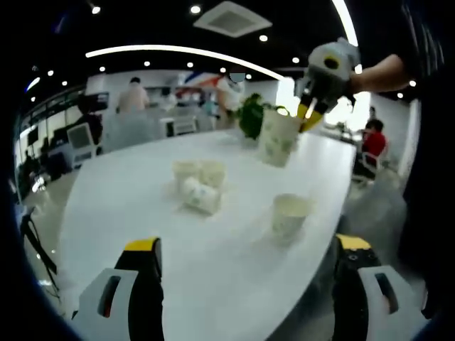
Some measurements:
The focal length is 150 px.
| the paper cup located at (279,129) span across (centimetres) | 5.6 |
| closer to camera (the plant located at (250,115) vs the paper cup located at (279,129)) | paper cup |
